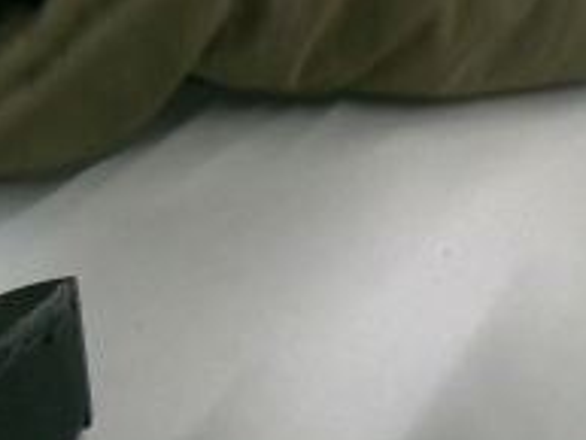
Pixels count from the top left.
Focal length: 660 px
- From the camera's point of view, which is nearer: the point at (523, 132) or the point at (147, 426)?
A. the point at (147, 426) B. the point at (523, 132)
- A. the point at (147, 426)
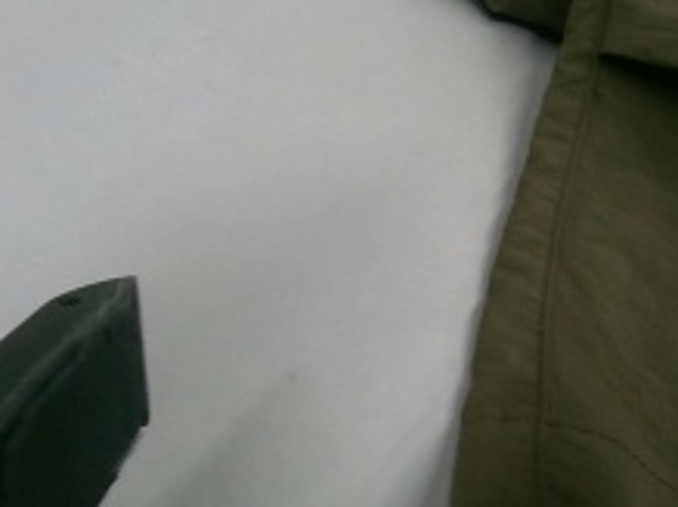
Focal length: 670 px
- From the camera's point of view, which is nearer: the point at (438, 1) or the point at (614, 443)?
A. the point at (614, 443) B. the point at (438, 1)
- A. the point at (614, 443)
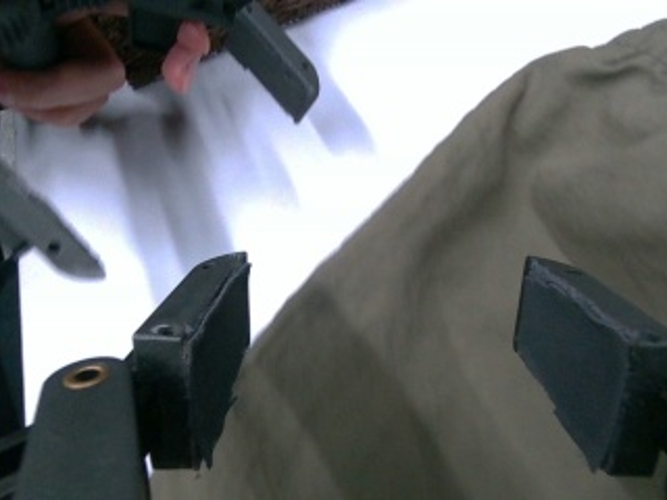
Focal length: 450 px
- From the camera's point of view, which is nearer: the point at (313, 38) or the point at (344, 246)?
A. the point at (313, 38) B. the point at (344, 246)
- B. the point at (344, 246)
